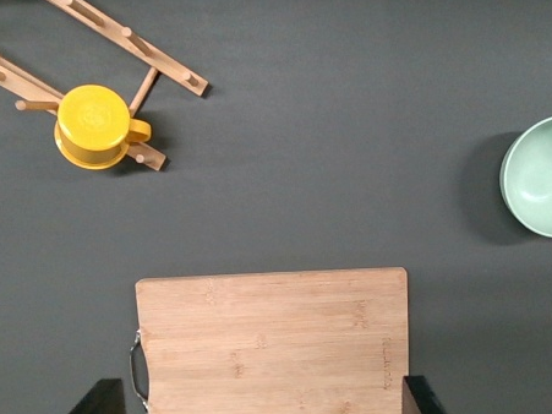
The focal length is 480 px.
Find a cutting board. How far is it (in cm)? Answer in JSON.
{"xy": [287, 363], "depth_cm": 59.0}
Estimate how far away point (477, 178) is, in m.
0.57
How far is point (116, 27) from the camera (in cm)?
50.1
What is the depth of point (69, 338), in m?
0.60
